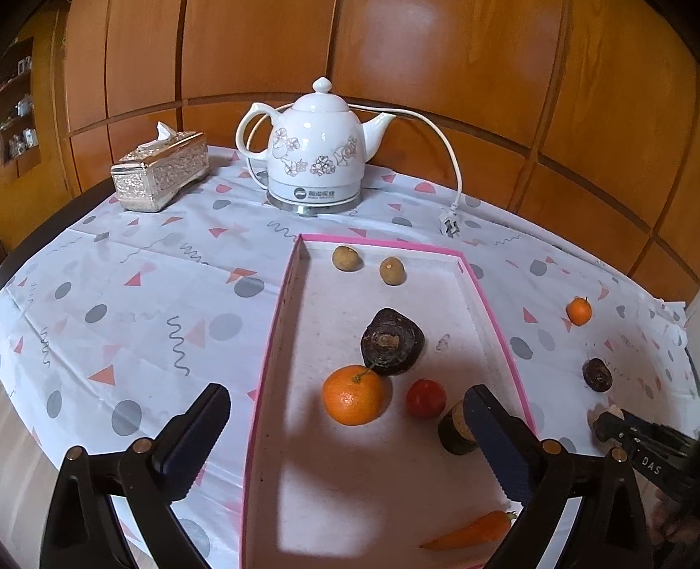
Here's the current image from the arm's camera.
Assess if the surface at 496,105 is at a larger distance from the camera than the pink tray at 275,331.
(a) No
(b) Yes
b
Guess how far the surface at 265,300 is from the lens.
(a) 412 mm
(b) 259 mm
b
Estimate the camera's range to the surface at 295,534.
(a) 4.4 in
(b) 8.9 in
a
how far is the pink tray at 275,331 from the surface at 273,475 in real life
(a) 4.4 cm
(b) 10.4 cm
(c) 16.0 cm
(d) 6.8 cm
b
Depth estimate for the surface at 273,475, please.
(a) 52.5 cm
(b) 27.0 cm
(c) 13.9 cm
c
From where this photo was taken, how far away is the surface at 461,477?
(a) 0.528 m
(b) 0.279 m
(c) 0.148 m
c
